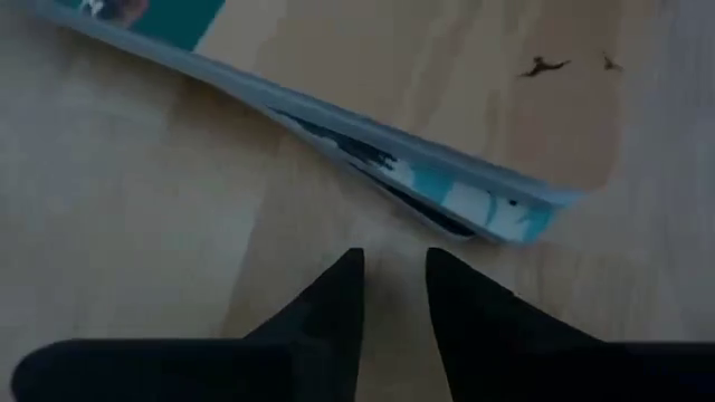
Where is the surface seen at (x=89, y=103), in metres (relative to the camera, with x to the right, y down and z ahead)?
(-0.100, -0.037, 0.133)

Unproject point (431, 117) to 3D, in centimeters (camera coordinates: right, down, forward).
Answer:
(2.5, -3.0, 12.7)

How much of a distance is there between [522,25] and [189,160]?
13.1cm

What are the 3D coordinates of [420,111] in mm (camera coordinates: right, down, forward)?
(21, -32, 128)

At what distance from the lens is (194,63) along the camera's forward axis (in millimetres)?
110

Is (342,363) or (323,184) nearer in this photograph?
(342,363)

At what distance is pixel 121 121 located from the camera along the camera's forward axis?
5.15 inches

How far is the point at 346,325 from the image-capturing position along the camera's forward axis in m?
0.068

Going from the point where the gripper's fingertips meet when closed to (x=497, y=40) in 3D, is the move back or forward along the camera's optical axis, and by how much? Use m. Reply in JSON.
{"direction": "forward", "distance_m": 0.025}

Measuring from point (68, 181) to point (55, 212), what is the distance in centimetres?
1.1

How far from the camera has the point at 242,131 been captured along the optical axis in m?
0.129

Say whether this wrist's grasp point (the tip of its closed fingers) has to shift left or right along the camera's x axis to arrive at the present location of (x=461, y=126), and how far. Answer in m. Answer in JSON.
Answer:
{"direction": "right", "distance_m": 0.024}

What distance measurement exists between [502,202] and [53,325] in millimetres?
145

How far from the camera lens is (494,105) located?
0.128m

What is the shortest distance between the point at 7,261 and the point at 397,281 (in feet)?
0.422

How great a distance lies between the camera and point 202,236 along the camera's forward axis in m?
0.120

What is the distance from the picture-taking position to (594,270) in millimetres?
114

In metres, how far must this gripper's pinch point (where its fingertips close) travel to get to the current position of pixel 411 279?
0.010

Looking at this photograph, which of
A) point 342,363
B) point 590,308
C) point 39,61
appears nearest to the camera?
point 342,363

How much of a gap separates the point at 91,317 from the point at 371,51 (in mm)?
130

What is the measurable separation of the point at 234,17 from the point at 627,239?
158 mm

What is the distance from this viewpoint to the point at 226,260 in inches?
4.64

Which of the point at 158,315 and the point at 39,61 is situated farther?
the point at 39,61

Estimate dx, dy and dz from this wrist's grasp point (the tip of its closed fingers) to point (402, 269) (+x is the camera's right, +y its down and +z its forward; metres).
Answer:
(0.003, 0.003, 0.007)

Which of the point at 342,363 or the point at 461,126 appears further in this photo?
the point at 461,126

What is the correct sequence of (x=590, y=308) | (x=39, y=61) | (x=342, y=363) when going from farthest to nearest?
(x=39, y=61)
(x=590, y=308)
(x=342, y=363)

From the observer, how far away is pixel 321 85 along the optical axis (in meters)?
0.130
